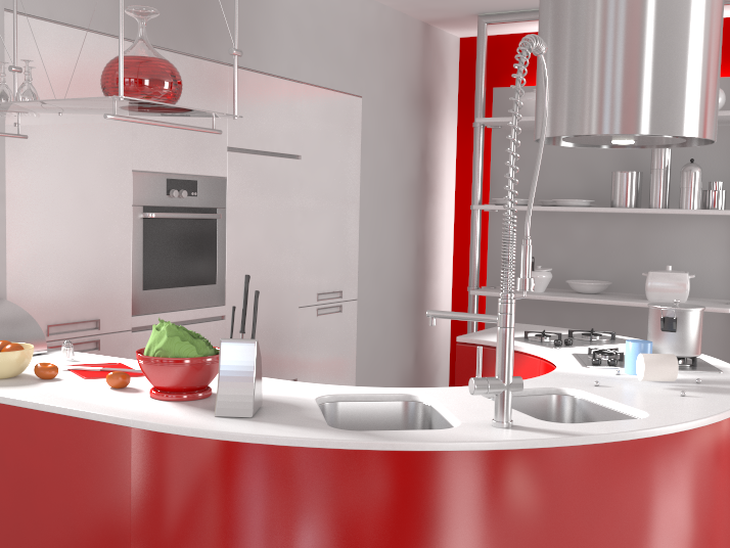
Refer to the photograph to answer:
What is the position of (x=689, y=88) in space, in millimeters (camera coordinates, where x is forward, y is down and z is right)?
(2990, -617, 1080)

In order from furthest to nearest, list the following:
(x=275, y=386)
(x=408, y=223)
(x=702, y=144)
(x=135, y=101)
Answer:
(x=408, y=223) > (x=702, y=144) > (x=275, y=386) > (x=135, y=101)

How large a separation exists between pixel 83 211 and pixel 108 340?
0.53 meters

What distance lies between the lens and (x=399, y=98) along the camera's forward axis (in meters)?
5.61

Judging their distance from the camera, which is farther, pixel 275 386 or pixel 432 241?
pixel 432 241

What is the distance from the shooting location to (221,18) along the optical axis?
4.14m

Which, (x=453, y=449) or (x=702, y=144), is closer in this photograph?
(x=453, y=449)

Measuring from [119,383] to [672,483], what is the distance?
1.44 m

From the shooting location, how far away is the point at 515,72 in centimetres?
611

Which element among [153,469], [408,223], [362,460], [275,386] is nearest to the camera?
[362,460]

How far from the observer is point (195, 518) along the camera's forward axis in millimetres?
2043

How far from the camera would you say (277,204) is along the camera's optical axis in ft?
15.0

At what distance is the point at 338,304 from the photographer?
202 inches

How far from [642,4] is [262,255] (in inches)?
88.1

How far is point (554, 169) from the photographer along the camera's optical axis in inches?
224

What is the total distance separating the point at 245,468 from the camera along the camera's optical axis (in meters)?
2.00

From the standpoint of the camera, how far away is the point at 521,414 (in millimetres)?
2235

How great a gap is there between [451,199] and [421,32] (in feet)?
3.86

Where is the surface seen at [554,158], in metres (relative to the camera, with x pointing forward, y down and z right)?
(5.69, -0.72, 1.20)

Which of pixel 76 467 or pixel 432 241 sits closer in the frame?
pixel 76 467

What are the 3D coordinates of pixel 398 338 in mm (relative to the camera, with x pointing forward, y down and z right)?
(5770, 414, 213)

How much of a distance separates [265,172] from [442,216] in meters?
2.02

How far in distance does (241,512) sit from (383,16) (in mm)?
3978
